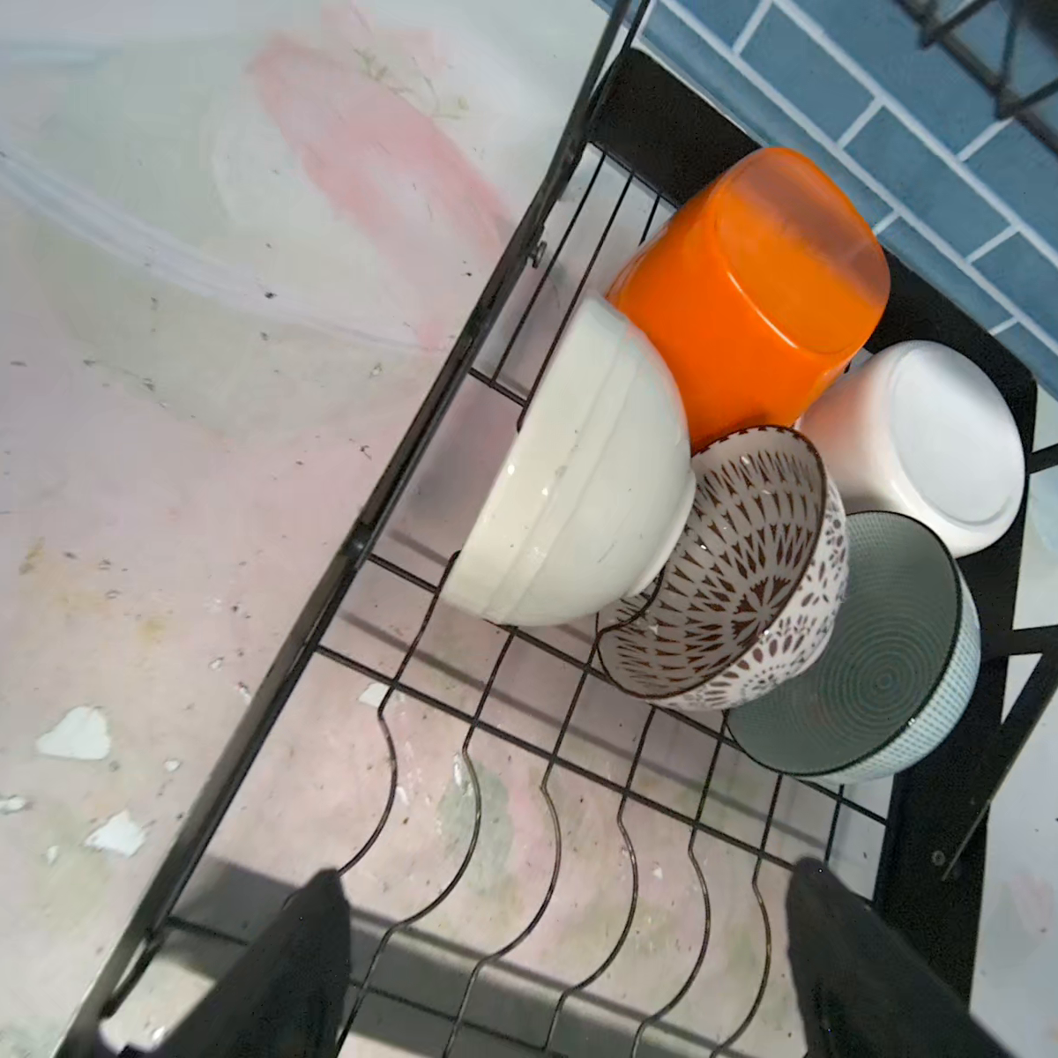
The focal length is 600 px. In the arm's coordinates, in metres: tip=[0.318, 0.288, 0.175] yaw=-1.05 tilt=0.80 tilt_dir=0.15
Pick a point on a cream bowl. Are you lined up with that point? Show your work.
Cream bowl: at (590, 497)
Going straight down, the gripper lands at: (418, 787)
Error right in the image ≈ 0.030 m
Error up in the image ≈ 0.083 m
Image right, in the arm's axes = (cos(yaw), sin(yaw)) = (cos(-1.05), sin(-1.05)) = (0.498, -0.867)
Image up, in the arm's axes = (-sin(yaw), cos(yaw)) = (0.867, 0.498)
Move = error right × image right + error up × image up = 0.030 × (0.498, -0.867) + 0.083 × (0.867, 0.498) = (0.087, 0.015) m
Goal = tip + move = (0.318, 0.288) + (0.087, 0.015) = (0.405, 0.303) m
Distance to move = √(0.087² + 0.015²) = 0.088 m
Lined up (within 0.02 m)? 0.088 ≥ 0.02, so no
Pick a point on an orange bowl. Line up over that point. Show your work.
Orange bowl: at (755, 292)
Going straight down, the gripper lands at: (418, 787)
Error right in the image ≈ 0.102 m
Error up in the image ≈ 0.173 m
Image right, in the arm's axes = (cos(yaw), sin(yaw)) = (cos(-1.05), sin(-1.05)) = (0.498, -0.867)
Image up, in the arm's axes = (-sin(yaw), cos(yaw)) = (0.867, 0.498)
Move = error right × image right + error up × image up = 0.102 × (0.498, -0.867) + 0.173 × (0.867, 0.498) = (0.201, -0.002) m
Goal = tip + move = (0.318, 0.288) + (0.201, -0.002) = (0.519, 0.286) m
Distance to move = √(0.201² + (-0.002)²) = 0.201 m
Lined up to begin with (within 0.02 m)? 0.201 ≥ 0.02, so no
